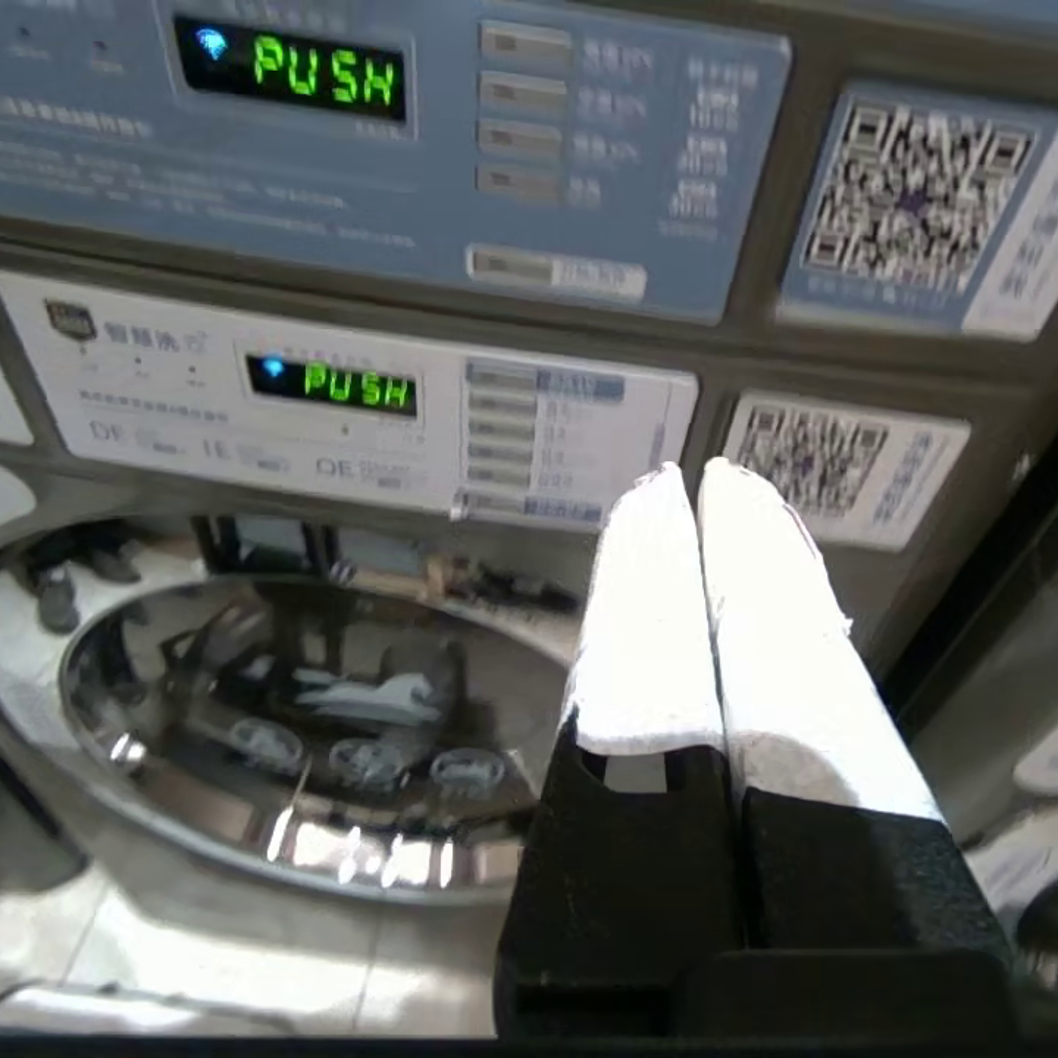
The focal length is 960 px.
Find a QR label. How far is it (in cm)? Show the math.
Pixel: (927, 163)
Opposite edges: (824, 179), (1003, 213)
Apparent span = √((1003 − 824)² + (213 − 179)²) = 182 px
Actual span ≈ 6.3 cm
Distance from the camera = focal length × actual span ÷ apparent span = 960 × 6.3 ÷ 182 = 33.2 cm
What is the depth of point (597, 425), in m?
0.41
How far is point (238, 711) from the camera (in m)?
0.68
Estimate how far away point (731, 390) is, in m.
0.39
